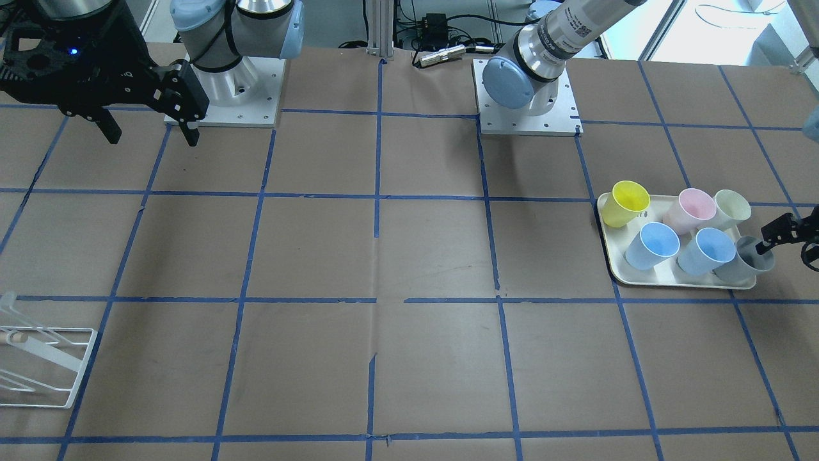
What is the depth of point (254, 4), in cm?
86.7
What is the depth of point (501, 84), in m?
0.900
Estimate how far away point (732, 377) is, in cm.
80.8
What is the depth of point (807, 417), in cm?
77.7
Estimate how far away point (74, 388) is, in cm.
74.4
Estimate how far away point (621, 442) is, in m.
0.747
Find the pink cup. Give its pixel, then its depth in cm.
(693, 207), 93.8 cm
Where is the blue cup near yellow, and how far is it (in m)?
(657, 242), 0.894 m
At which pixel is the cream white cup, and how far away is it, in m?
(732, 208), 0.931 m
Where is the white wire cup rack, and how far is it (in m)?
(72, 345), 0.778 m
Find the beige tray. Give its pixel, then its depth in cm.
(644, 250), 85.7 cm
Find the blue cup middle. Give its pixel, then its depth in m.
(711, 248), 0.888 m
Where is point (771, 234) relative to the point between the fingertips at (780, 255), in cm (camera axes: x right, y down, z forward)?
-6.3, -4.1, -5.6
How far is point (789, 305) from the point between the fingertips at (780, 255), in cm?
11.4
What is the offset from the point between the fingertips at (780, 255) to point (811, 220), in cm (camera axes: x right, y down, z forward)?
-2.5, -6.5, -9.4
